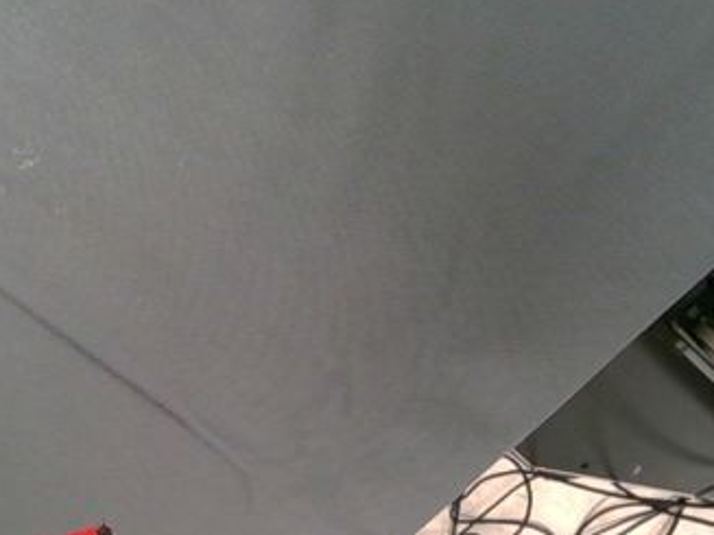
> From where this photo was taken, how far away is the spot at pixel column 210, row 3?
about 250 mm
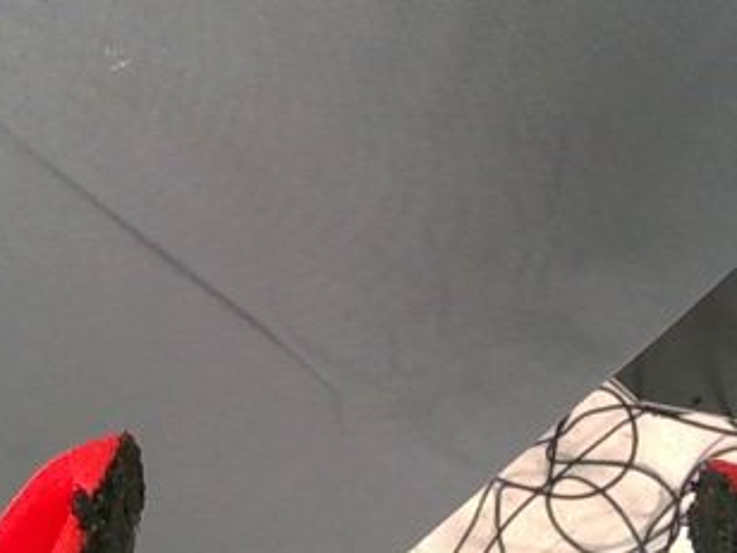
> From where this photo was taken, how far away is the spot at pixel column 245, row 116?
about 281 mm
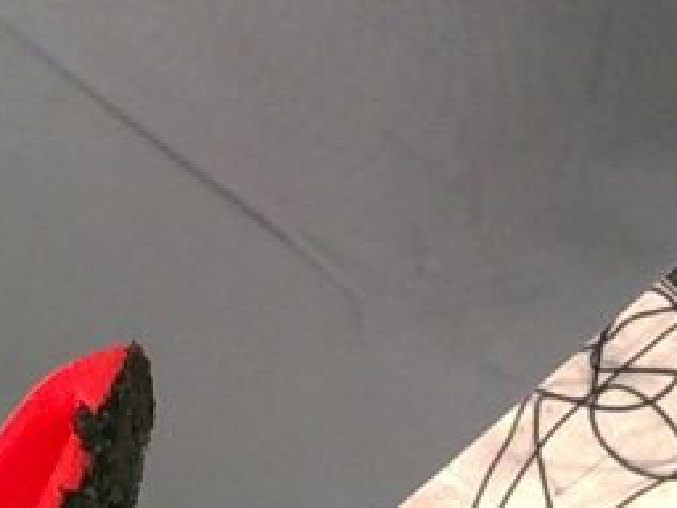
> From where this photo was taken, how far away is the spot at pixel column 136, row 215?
about 309 mm
